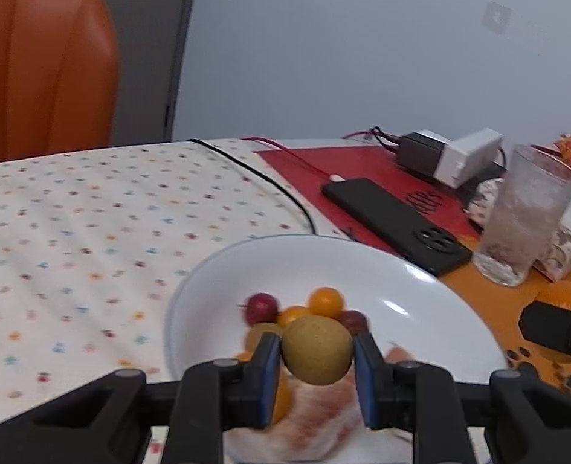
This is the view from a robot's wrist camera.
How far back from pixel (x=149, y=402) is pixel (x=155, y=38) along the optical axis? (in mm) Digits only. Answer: 1641
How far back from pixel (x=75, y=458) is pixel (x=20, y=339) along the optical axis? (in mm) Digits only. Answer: 182
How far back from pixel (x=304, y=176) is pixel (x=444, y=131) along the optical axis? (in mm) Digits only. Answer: 357
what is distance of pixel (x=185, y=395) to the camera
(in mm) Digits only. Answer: 87
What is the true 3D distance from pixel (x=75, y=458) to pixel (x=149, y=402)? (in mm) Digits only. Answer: 35
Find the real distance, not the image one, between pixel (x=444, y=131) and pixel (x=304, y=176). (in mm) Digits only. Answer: 492
